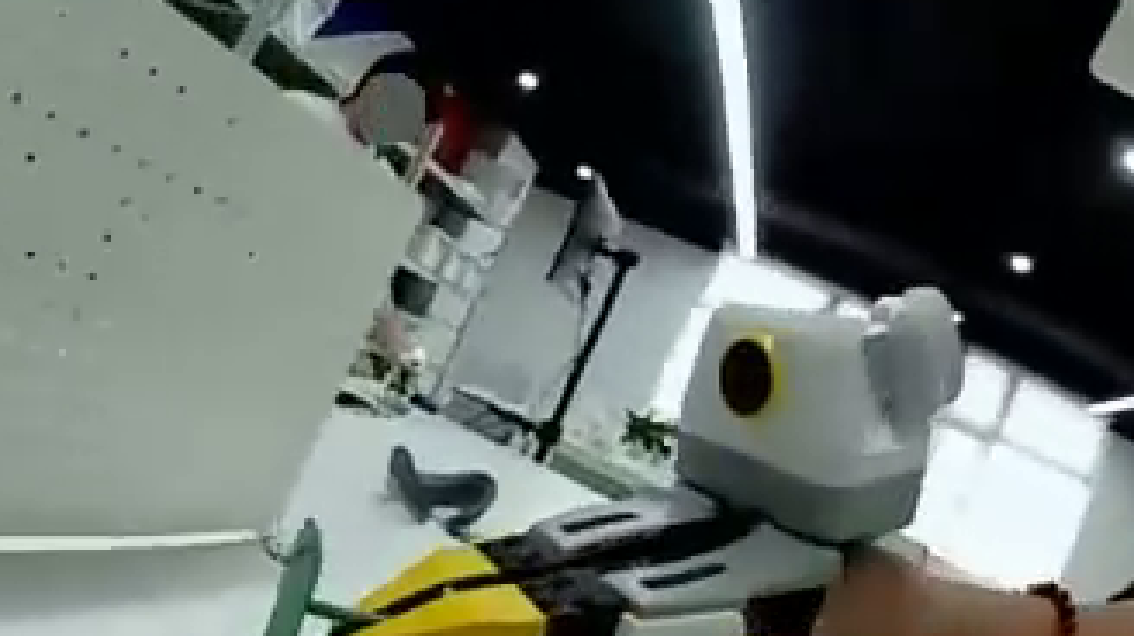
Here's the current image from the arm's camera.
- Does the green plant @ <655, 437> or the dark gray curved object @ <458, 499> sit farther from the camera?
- The green plant.
